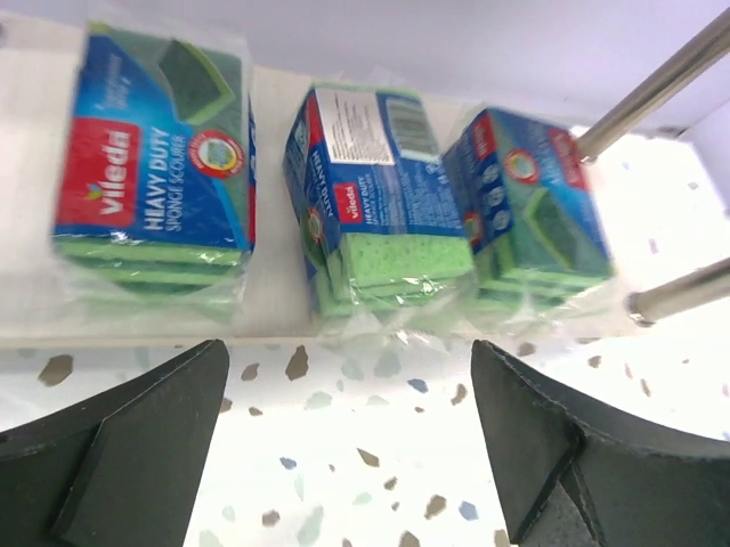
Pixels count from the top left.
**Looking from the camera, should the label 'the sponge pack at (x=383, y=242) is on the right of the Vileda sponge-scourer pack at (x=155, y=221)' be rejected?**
No.

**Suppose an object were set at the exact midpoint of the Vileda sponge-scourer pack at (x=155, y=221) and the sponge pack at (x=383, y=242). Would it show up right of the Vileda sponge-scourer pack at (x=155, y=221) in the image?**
Yes.

